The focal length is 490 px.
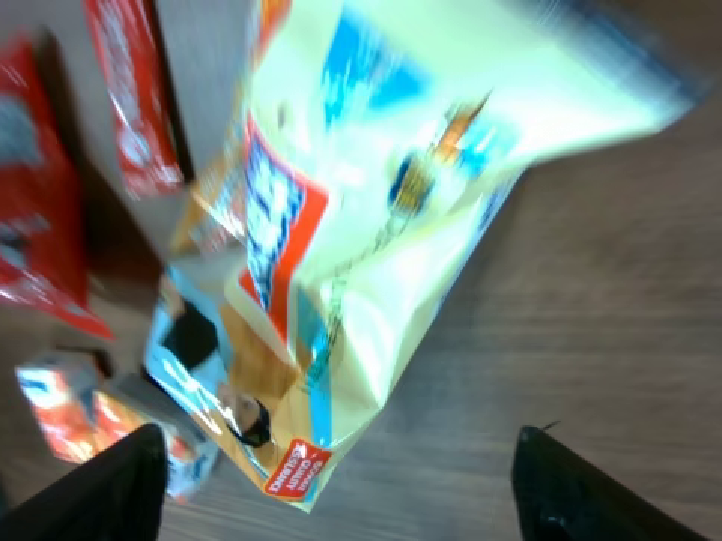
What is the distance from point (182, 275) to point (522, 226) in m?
0.132

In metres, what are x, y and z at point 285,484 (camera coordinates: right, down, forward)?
(-0.028, 0.079, 0.178)

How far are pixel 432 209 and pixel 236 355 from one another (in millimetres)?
95

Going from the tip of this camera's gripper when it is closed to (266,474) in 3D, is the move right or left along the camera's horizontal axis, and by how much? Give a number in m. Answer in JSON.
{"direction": "left", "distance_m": 0.030}

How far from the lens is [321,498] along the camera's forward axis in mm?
270

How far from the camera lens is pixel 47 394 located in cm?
29.0

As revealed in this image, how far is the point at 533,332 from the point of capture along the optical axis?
187 mm

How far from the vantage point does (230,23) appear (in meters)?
0.188

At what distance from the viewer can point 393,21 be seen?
4.36 inches

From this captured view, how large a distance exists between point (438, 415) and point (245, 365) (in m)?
0.090

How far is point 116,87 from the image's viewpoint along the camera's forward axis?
0.206 metres

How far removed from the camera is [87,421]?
11.74 inches

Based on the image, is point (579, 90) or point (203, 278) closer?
point (579, 90)

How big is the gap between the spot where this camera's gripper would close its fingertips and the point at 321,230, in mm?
70

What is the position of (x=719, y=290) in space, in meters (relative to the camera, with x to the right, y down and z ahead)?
(0.113, 0.006, 0.158)

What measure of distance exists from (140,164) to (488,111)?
0.558ft

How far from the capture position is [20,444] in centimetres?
40.1

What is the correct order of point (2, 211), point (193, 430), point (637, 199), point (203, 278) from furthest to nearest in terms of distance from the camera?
1. point (193, 430)
2. point (2, 211)
3. point (203, 278)
4. point (637, 199)

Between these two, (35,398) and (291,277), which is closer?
(291,277)

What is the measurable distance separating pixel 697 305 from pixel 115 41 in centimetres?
24.1

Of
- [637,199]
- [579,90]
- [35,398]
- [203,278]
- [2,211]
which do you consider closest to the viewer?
[579,90]

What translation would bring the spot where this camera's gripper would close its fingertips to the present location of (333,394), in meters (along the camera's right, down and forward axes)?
(-0.006, 0.010, 0.079)

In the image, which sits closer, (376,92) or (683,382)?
(376,92)

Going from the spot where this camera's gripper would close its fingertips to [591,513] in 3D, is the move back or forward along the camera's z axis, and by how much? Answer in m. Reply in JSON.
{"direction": "back", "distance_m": 0.027}

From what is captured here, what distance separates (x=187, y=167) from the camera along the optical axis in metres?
0.222

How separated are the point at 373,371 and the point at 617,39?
12.7 centimetres

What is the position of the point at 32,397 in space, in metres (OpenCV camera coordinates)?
(-0.209, 0.081, 0.299)
